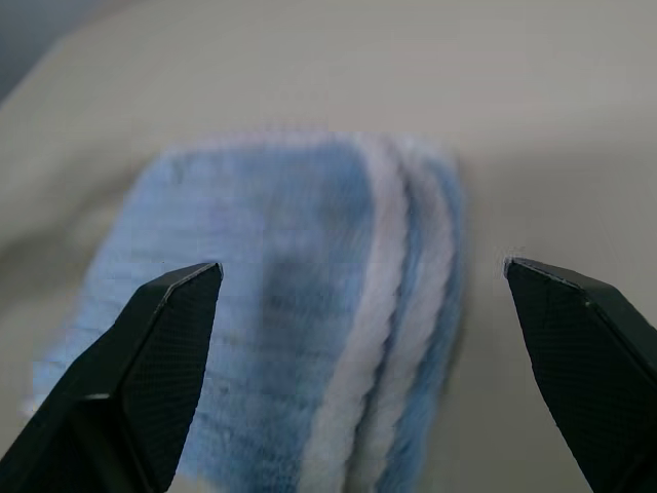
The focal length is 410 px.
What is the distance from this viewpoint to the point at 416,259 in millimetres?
126

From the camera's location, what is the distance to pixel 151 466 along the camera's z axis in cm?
6.2

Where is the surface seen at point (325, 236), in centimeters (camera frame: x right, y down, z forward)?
(0.1, -0.4, 14.2)

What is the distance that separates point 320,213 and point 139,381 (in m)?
0.098

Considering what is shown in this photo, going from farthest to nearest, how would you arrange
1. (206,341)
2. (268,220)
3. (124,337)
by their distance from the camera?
(268,220) → (206,341) → (124,337)

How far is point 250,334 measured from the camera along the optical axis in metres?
0.134

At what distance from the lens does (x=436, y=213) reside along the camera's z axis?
0.434 feet

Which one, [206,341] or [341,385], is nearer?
[206,341]

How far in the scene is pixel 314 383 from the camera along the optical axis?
0.118m

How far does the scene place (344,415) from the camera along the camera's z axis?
11.2cm

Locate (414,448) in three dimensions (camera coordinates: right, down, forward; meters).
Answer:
(0.023, 0.052, 0.103)

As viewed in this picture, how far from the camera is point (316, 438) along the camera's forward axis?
0.112 metres

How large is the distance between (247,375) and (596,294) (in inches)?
3.81

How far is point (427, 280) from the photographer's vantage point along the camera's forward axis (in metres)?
0.122

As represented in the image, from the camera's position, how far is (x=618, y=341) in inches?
2.47

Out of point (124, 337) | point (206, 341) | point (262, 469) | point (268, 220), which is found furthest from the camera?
point (268, 220)

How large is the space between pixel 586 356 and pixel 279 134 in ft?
0.548

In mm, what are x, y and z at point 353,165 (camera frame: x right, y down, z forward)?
(11, -31, 154)

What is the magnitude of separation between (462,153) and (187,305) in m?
0.111

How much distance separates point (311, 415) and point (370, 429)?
0.017m

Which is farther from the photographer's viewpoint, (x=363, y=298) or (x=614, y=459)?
(x=363, y=298)
